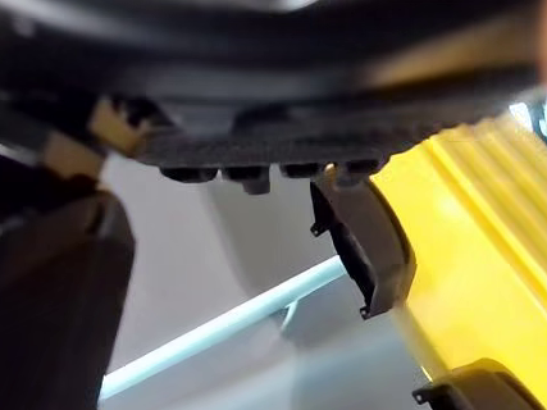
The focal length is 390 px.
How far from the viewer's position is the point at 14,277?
42 millimetres

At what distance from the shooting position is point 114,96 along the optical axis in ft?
0.170

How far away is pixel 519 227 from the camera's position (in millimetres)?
199

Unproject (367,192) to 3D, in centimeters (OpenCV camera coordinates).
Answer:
(8.0, -0.8, 34.4)

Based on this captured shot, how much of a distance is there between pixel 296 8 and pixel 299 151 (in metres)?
0.033

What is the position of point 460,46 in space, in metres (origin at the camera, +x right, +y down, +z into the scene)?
(0.022, -0.018, 0.051)

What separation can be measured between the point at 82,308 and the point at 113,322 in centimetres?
1.1

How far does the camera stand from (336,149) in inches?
3.03

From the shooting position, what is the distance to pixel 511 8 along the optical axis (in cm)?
5.0

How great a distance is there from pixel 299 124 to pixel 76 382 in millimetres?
54

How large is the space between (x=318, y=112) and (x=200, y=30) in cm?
2.0

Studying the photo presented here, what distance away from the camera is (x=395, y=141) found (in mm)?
74

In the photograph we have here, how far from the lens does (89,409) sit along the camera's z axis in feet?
0.206

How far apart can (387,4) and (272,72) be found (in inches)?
0.56

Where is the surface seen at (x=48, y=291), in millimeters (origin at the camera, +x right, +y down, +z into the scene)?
(-29, 11, 47)

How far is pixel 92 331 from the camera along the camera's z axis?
2.28 inches

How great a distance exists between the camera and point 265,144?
0.235ft
